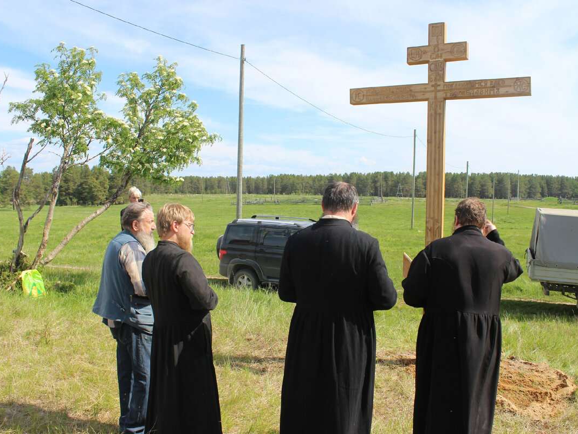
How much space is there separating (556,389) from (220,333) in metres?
3.85

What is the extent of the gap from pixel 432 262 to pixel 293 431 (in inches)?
53.9

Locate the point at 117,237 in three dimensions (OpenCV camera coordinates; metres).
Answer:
(-1.32, 0.16, 3.42)

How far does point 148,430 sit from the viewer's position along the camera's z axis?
9.68 feet

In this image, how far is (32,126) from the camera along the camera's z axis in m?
8.66

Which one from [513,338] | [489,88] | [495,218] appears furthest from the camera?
[495,218]

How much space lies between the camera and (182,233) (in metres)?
2.91

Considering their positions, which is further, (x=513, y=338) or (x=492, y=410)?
(x=513, y=338)

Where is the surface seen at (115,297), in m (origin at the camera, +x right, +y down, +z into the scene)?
(-1.28, 0.59, 3.27)

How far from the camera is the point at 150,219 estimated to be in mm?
3512

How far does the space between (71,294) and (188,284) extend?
20.8 feet

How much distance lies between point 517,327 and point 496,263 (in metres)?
4.65

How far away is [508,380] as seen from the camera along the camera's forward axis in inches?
169

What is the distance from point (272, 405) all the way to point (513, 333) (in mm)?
3926

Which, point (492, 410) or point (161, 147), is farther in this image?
point (161, 147)

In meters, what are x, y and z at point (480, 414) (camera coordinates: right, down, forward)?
(1.25, 1.29, 2.81)

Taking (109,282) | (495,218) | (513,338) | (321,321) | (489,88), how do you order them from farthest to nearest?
(495,218), (513,338), (489,88), (109,282), (321,321)

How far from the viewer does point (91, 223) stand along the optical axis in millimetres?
40222

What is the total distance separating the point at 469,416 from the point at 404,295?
0.84 metres

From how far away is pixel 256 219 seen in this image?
36.8ft

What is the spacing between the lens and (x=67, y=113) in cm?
861

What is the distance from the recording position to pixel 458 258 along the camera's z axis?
276 centimetres

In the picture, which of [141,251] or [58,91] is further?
[58,91]
